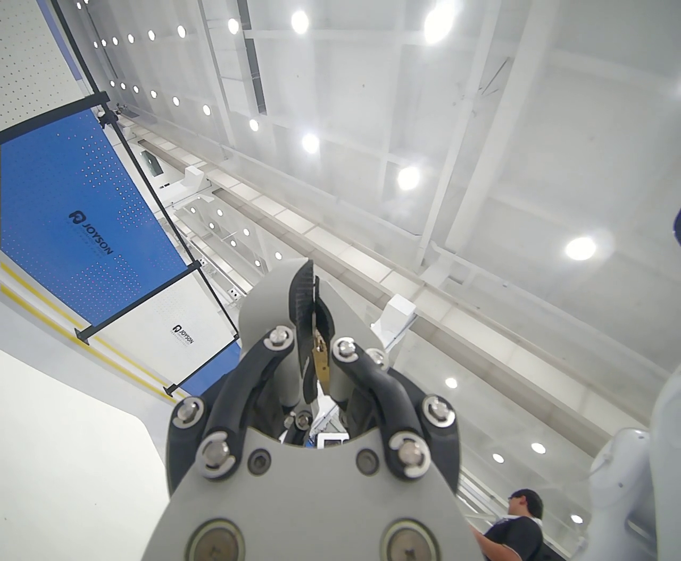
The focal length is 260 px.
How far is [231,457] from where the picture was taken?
0.064 metres

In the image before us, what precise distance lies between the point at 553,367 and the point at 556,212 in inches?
83.62

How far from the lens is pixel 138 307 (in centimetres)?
179.9

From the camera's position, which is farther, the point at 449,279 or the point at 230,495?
the point at 449,279

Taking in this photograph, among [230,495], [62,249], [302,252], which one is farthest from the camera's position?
[302,252]

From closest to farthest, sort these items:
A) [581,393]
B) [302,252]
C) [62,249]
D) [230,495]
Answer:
1. [230,495]
2. [62,249]
3. [581,393]
4. [302,252]

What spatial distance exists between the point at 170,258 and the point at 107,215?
0.449 metres

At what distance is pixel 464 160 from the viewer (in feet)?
9.315

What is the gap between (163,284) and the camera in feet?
5.986

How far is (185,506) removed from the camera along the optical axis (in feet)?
0.187

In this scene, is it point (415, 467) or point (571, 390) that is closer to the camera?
point (415, 467)

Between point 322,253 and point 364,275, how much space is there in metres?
0.948

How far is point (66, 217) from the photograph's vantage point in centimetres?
130.9

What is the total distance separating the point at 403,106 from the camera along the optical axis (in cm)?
305.2

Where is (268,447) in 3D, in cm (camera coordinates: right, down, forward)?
(-1.5, 4.6, 6.9)

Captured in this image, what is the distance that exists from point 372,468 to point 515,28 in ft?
10.744

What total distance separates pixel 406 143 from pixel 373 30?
131.7 centimetres

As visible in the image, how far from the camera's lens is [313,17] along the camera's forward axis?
2973 mm

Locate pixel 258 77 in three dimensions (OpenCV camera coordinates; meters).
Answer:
(-1.116, -3.618, 4.307)

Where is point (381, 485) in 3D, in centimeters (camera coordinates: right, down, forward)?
(1.5, 5.0, 6.1)

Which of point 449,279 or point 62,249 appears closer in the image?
point 62,249

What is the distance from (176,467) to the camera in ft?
0.222

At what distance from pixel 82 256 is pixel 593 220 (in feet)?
14.075
